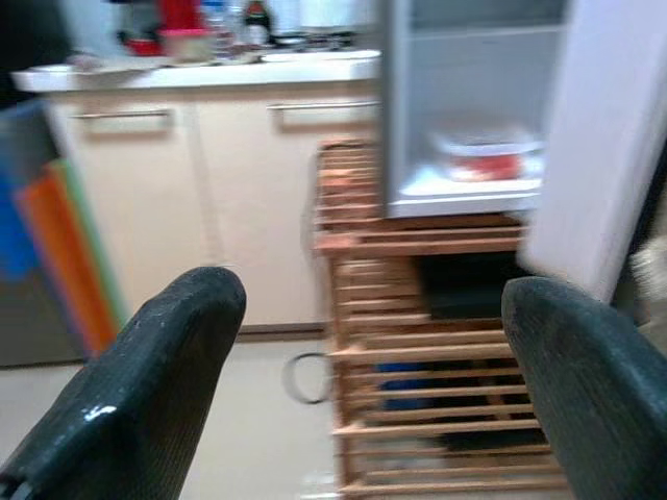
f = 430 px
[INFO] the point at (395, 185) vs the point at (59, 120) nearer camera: the point at (395, 185)
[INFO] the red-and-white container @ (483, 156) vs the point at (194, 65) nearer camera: the red-and-white container @ (483, 156)
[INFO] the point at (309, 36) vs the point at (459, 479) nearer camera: the point at (459, 479)
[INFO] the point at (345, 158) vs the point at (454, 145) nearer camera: the point at (454, 145)
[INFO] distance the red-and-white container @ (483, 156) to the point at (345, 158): 0.33 metres
